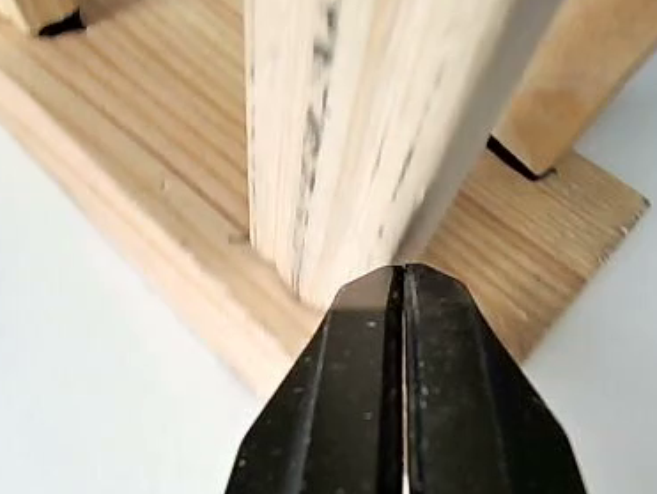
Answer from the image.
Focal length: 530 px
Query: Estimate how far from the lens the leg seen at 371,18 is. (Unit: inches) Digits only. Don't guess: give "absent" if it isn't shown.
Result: 2.9
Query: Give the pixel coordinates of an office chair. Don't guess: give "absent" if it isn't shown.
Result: absent
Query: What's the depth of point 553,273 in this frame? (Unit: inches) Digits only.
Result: 6.0
